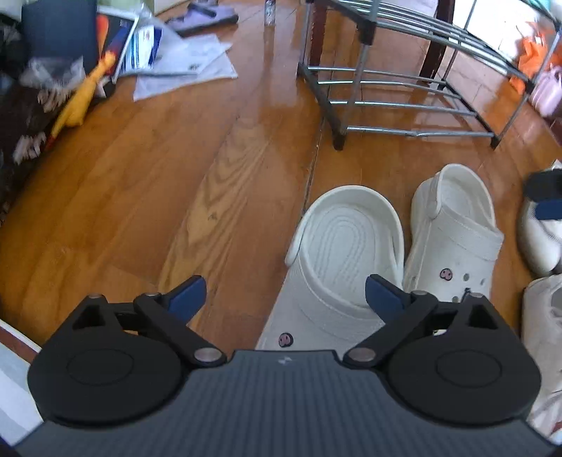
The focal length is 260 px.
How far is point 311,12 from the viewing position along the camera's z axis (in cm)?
37.6

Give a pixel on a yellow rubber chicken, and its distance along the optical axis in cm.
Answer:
[83, 95], 36.5 cm

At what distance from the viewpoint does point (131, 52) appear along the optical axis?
463 millimetres

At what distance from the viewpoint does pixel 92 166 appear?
1.097 ft

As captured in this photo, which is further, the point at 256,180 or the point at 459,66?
the point at 459,66

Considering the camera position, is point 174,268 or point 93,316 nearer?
point 93,316

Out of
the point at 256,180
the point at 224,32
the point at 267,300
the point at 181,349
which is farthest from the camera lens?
the point at 224,32

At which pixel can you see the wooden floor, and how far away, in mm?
[148, 183], 326 mm

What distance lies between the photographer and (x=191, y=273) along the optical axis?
26.8 centimetres

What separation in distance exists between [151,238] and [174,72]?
0.420 m

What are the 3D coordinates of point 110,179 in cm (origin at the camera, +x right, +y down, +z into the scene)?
(-25.7, -6.3, 32.3)

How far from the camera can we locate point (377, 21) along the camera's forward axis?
0.692 ft

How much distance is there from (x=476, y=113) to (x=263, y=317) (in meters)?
0.638

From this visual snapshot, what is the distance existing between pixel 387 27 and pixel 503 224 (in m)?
0.352

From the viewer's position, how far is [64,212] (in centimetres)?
28.6

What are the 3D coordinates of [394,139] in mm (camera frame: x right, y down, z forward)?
(189, -140, 404)

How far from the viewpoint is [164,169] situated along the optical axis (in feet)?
1.115

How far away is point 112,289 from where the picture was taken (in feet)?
0.807

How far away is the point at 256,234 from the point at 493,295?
1.068 ft
